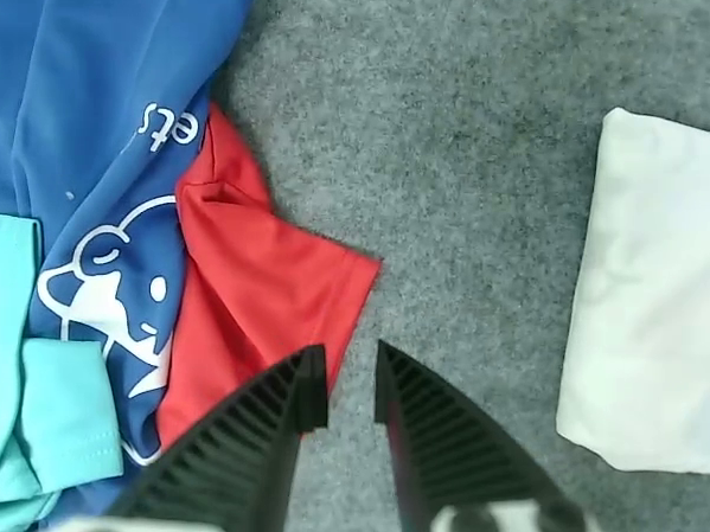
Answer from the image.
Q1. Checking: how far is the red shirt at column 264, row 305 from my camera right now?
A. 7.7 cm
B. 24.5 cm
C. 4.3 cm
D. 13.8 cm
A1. B. 24.5 cm

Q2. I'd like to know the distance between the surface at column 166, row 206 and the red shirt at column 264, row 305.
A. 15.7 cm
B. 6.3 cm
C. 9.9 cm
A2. B. 6.3 cm

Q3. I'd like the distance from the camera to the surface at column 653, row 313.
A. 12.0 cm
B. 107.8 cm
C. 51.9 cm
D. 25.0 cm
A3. D. 25.0 cm

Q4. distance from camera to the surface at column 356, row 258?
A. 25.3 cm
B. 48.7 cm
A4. A. 25.3 cm

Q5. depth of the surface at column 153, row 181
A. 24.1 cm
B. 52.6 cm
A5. A. 24.1 cm

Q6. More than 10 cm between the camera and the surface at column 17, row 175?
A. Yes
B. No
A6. A. Yes

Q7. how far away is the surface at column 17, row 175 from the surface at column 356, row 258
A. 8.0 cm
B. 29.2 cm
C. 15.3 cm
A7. C. 15.3 cm

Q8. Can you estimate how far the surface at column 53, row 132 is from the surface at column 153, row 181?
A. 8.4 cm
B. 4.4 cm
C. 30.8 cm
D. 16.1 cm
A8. B. 4.4 cm

